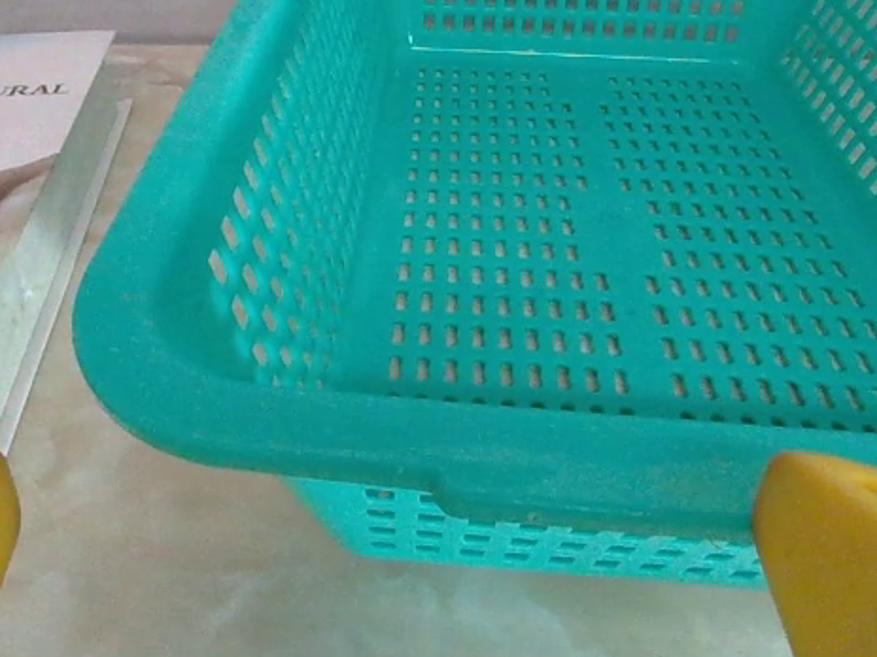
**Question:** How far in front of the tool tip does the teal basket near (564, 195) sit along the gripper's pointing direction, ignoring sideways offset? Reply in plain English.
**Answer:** For the fingertips to be even with the teal basket near (564, 195), the arm must advance 8.3 inches.

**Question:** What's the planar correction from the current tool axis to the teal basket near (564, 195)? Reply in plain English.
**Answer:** The sideways and vertical offset from the gripper's axis to the teal basket near (564, 195) is 2.9 inches right and 2.1 inches down.

